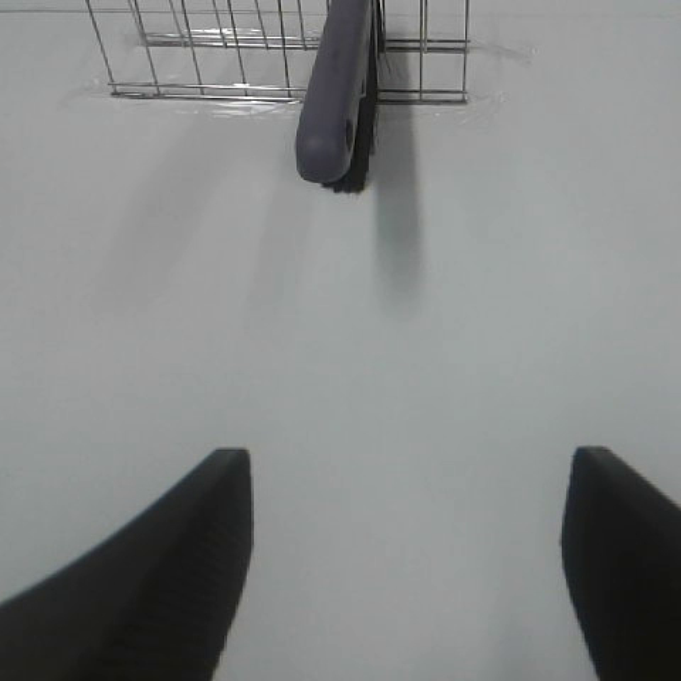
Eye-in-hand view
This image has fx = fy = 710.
Side offset from my fingertips to the dustpan handle @ <325, 138>?
left by 3.6 centimeters
Teleop check — nudging the hand 40 centimeters forward, would it still be short of the dustpan handle @ <325, 138>?
no
Which vertical adjustment, up or down in the camera picture, aims the jaws straight at the dustpan handle @ <325, 138>?
up
